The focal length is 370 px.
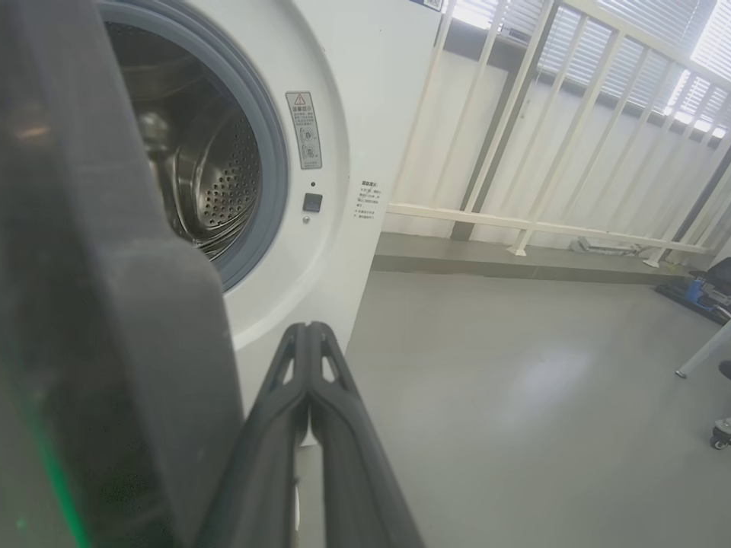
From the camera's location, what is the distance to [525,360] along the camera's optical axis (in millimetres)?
1081

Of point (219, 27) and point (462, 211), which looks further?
point (462, 211)

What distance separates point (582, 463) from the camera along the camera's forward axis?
2.605 feet

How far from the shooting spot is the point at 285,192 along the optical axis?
0.405 m

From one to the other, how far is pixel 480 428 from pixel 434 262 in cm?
76.3

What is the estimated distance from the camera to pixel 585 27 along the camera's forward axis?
1.214 metres

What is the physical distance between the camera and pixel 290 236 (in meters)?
0.431

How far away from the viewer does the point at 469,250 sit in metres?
1.601

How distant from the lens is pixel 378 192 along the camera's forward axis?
43.0 centimetres

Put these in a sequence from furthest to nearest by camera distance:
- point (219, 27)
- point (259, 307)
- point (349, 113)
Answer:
point (259, 307)
point (349, 113)
point (219, 27)

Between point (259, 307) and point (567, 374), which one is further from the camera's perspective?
point (567, 374)

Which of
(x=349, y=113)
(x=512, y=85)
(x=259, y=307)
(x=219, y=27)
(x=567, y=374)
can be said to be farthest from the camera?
(x=512, y=85)

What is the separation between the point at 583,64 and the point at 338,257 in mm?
1301

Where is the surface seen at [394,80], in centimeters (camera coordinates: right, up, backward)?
(2.8, 19.0, -37.1)

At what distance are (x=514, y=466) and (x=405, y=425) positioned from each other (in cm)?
20.8

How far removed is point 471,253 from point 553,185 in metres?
0.386

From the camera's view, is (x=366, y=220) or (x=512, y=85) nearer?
(x=366, y=220)

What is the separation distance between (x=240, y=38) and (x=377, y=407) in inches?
26.57

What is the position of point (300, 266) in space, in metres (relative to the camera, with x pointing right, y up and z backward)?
(-0.080, 0.008, -0.455)

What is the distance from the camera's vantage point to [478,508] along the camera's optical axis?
0.641 metres

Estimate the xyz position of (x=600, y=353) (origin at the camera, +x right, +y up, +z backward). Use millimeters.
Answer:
(703, -240, -1226)

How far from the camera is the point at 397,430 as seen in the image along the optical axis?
0.739 metres

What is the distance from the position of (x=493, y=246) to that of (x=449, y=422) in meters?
1.068
